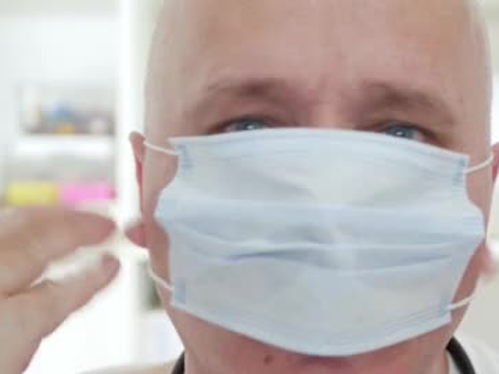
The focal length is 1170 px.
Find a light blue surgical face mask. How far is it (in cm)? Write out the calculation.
Position in the image: (319, 237)
Edge pixels: (155, 218), (477, 245)
Span in pixels = √((477 - 155)² + (245 - 218)²) = 323 px
Physical span ≈ 14.8 cm
Depth = focal length · physical span / span in pixels = 1170 · 14.8 / 323 = 53.6 cm
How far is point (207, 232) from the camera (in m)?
0.545
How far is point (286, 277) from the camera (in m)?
0.526
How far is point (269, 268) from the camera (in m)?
0.530
